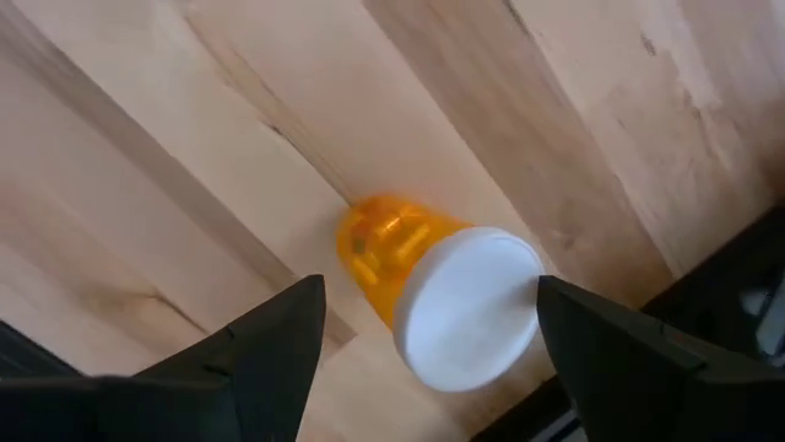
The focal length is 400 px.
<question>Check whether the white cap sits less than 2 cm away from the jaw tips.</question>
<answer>Yes</answer>
